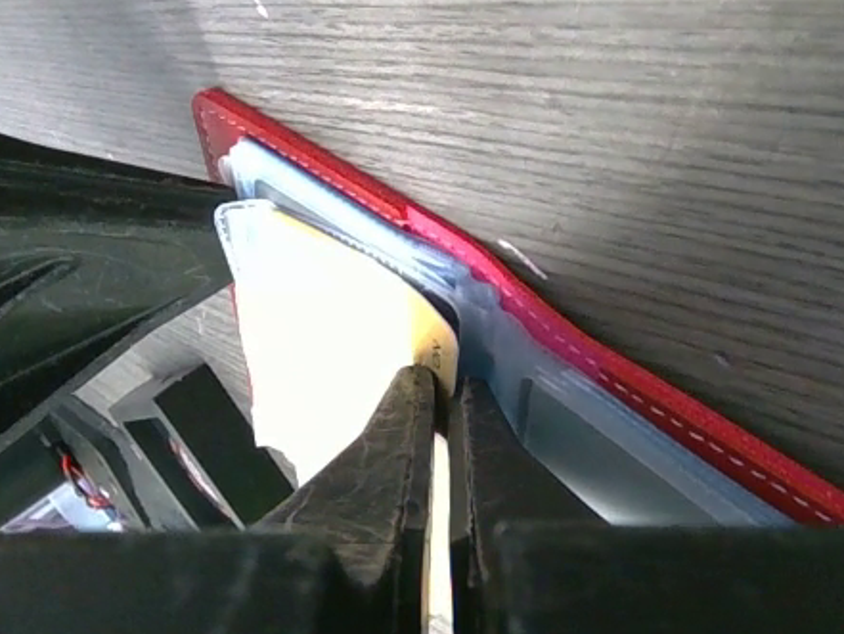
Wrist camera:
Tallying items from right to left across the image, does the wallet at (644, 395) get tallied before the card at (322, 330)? Yes.
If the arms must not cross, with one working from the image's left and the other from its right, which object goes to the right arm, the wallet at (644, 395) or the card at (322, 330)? The wallet.
